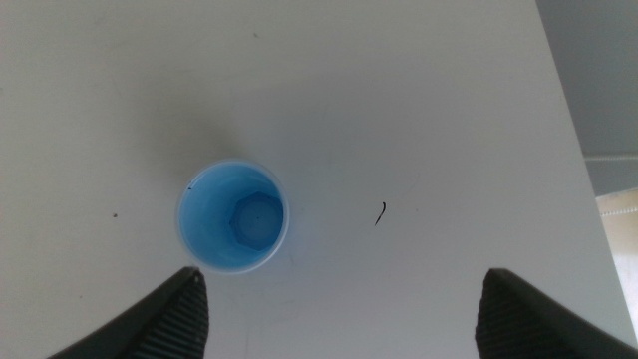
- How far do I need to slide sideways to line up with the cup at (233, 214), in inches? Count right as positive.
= -2.9
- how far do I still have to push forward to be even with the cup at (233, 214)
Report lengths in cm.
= 22.0
